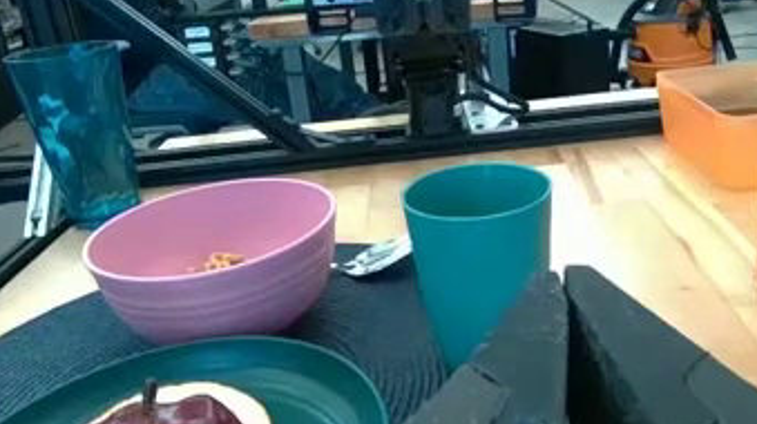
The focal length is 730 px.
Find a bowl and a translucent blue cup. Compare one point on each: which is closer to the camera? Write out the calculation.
Bowl: pixel (264, 217), depth: about 51.5 cm
Translucent blue cup: pixel (65, 76), depth: about 61.5 cm
Compare the depths: 51.5 < 61.5
Closer to the camera: bowl
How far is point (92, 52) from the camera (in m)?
0.623
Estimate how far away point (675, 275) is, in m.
0.483
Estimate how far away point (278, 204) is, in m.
0.515
